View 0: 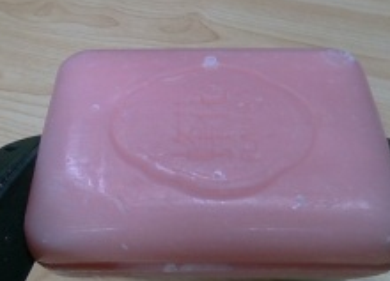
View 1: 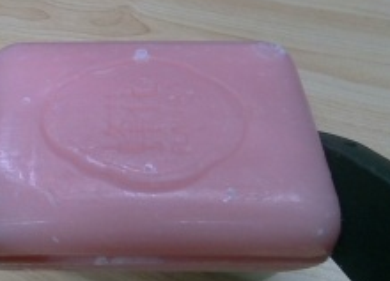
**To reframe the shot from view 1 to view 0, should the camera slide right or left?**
left

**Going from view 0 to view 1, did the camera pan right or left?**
right

